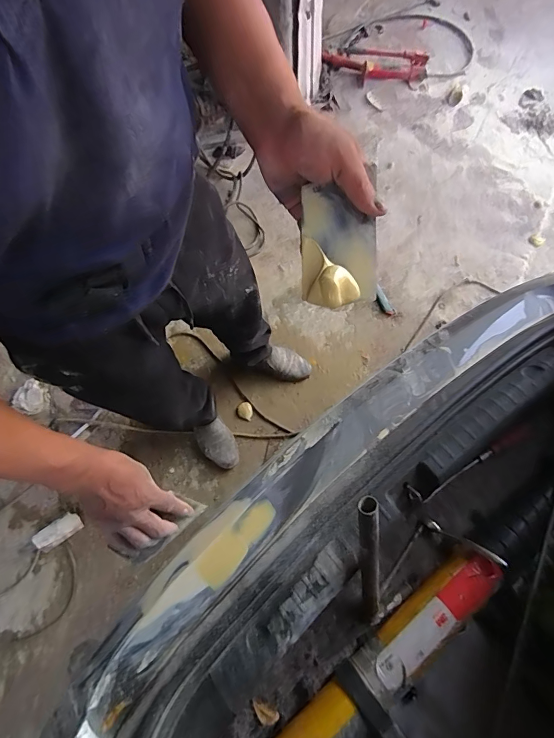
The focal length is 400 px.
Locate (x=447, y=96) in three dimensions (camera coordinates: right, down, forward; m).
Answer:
(0.815, -1.303, 1.929)

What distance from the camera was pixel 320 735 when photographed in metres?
0.560

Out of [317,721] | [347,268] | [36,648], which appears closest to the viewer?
[347,268]

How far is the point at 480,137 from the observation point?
1797 mm

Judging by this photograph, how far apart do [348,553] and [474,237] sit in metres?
1.436

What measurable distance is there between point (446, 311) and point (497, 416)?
0.896 metres

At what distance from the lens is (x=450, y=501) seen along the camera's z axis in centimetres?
73.2

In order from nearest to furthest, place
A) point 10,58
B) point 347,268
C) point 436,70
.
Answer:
point 10,58
point 347,268
point 436,70

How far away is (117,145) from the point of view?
0.902 ft

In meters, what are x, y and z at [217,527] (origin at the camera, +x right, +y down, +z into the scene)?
(-0.095, 0.252, 0.641)

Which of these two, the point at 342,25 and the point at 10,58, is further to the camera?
the point at 342,25

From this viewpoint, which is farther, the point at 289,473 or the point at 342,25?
the point at 342,25

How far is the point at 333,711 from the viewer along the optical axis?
1.884 ft

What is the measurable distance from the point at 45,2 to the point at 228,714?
0.695 metres

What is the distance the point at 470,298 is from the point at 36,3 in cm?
154.8

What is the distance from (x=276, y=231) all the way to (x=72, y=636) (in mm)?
1488

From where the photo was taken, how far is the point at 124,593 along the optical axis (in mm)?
1139

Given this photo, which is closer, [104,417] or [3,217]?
[3,217]

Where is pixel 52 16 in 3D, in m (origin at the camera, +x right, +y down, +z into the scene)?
(-0.109, -0.171, 0.197)

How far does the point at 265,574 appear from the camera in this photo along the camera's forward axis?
567mm

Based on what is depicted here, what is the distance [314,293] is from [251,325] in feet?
1.838

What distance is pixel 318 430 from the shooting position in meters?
0.700

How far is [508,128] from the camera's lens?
1844 millimetres
